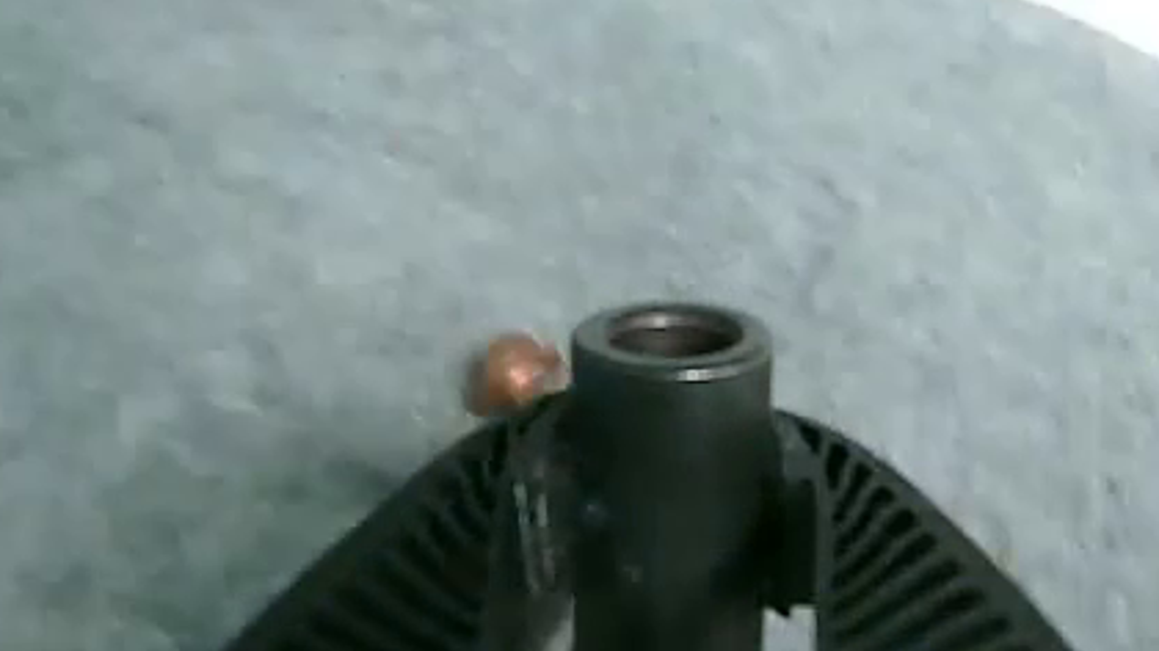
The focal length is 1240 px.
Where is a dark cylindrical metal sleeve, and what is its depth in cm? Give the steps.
Location: (669, 431)
Edges: (578, 520), (766, 507)
Apparent span = sqrt((766 - 578)^2 + (520 - 507)^2) = 188 px
Real span ≈ 1.7 cm
Depth = focal length * real span / apparent span = 1240 * 1.7 / 188 = 11.2 cm
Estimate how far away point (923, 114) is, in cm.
38.1
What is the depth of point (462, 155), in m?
0.313
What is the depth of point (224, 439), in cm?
23.5
